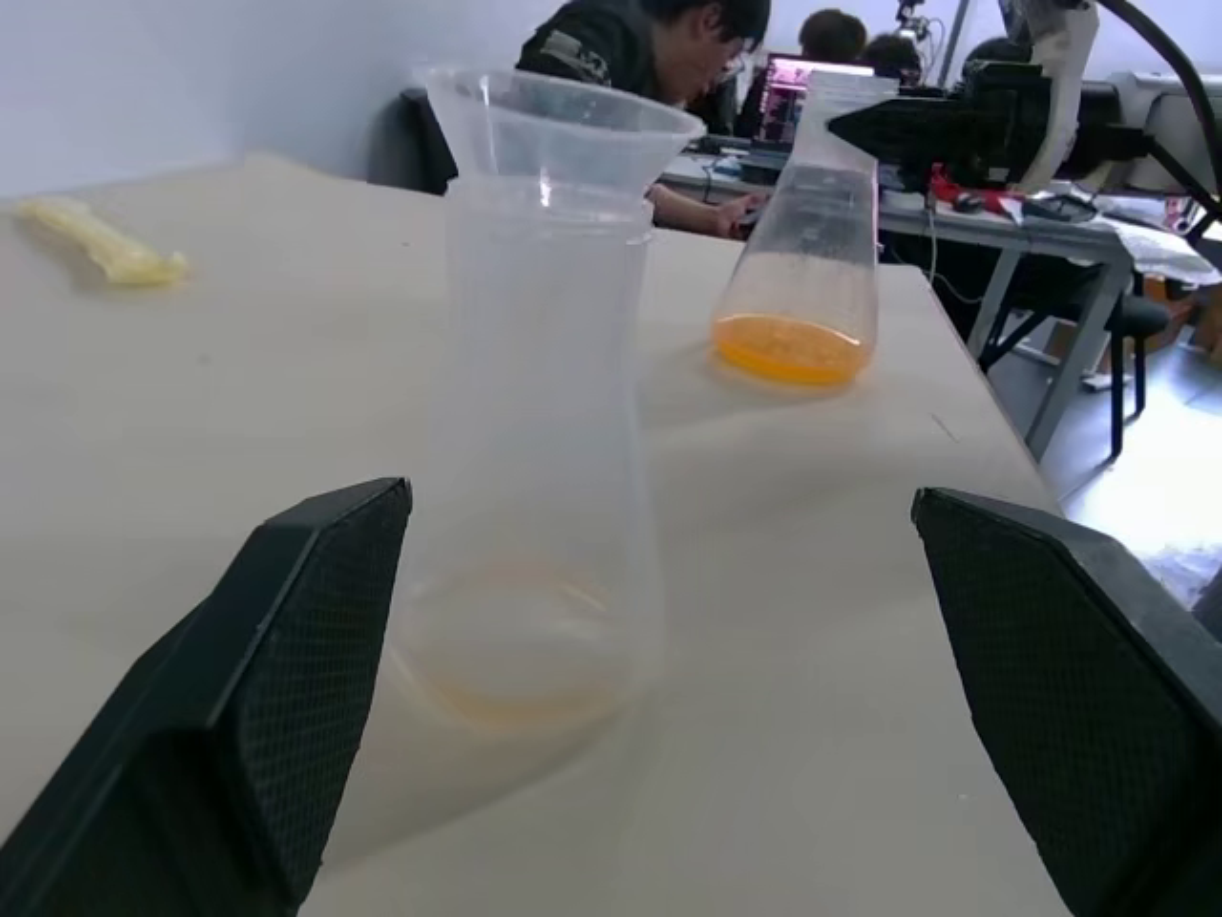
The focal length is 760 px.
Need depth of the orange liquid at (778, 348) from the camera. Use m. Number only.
0.414
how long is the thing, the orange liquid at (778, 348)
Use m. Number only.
0.086
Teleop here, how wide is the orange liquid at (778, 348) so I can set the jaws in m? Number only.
0.034
